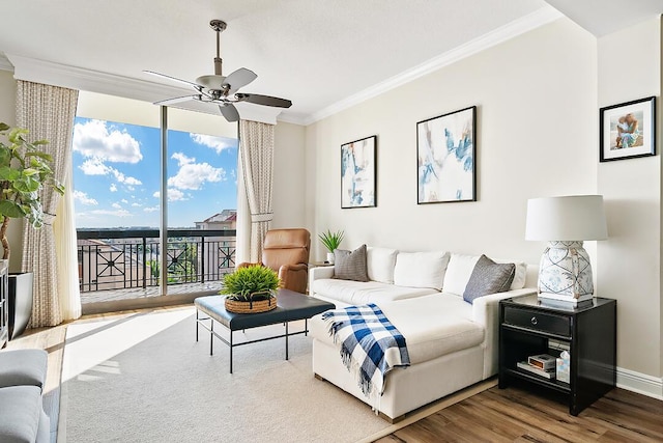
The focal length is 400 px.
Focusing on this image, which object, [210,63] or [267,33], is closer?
[267,33]

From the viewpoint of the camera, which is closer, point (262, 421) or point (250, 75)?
point (262, 421)

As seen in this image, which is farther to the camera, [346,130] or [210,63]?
[346,130]

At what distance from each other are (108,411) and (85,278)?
4329mm

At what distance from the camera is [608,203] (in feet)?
9.14

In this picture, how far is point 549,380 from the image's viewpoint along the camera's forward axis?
99.1 inches

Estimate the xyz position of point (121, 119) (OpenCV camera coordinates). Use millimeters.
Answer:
(-2911, -1409, 5484)

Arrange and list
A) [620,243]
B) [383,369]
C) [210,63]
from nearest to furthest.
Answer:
[383,369], [620,243], [210,63]

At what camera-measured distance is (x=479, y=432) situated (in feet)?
7.02

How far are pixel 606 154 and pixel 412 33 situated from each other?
1.93m

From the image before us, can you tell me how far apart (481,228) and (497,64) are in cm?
155

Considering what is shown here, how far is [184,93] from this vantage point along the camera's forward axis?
526 centimetres

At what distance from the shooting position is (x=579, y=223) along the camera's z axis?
8.25ft

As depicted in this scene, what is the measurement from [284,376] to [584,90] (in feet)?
10.4

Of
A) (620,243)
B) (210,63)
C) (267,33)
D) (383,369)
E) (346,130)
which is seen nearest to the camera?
(383,369)

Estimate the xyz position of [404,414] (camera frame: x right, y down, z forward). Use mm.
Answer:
(427, 1126, 2309)

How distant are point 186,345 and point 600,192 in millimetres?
3630

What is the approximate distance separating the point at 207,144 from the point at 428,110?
3568mm

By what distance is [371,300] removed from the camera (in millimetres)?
3775

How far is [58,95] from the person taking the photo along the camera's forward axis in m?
4.55

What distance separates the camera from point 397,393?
2.23 m

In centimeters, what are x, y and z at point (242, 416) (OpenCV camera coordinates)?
(-52, 115, 233)

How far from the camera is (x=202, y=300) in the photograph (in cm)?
357
